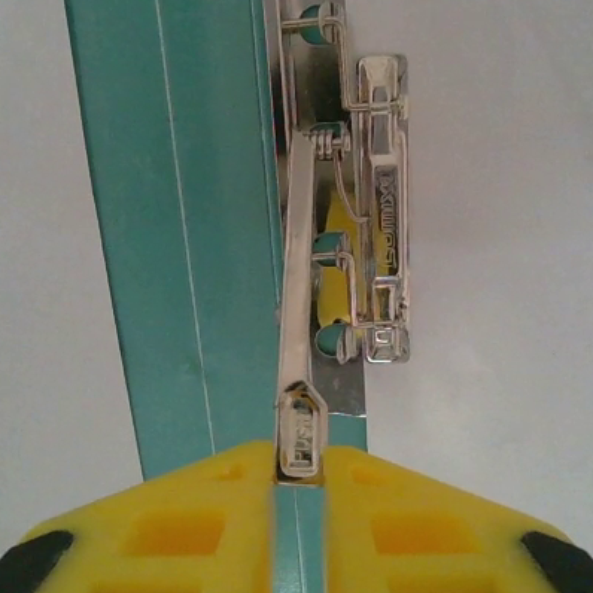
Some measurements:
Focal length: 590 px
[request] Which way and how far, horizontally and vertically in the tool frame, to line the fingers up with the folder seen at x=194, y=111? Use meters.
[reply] Left: 0.023 meters; up: 0.046 meters
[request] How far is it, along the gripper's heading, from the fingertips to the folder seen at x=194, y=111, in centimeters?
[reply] 5.8 centimeters
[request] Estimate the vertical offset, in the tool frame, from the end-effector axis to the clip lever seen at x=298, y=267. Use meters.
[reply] Up: 0.026 meters
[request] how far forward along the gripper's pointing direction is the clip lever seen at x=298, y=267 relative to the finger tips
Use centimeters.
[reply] 2.2 centimeters
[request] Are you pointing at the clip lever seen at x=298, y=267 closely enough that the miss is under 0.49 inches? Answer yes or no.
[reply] No
